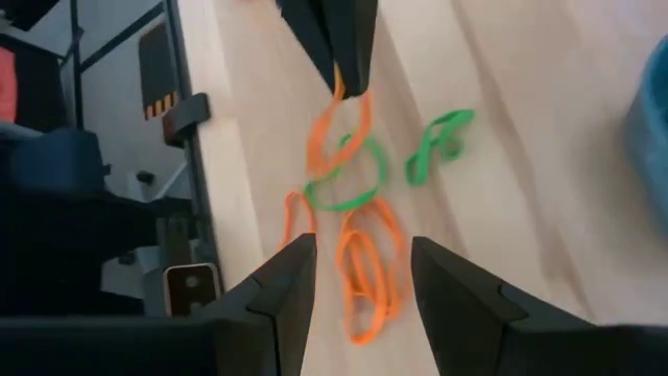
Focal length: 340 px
Q1. Exercise: find the lateral displacement from the fingertips to the blue basket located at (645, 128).
A. 10.5 cm right B. 10.5 cm left
A1. A

Q2. How far ahead, along the approach direction, is the blue basket from the gripper fingers?
A. 4.6 cm B. 11.1 cm C. 7.1 cm D. 2.9 cm
A2. D

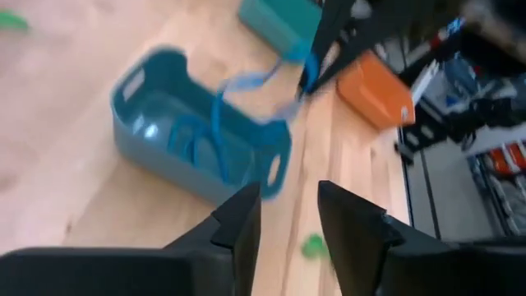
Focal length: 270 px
Q3. Exercise: find the lateral displacement from the fingertips to the blue plastic tub located at (158, 94).
A. 11.9 cm left B. 11.9 cm right
A3. A

Q4. How far ahead, along the approach direction, is the blue plastic tub located at (158, 94) from the gripper fingers?
A. 17.6 cm B. 35.2 cm
A4. A

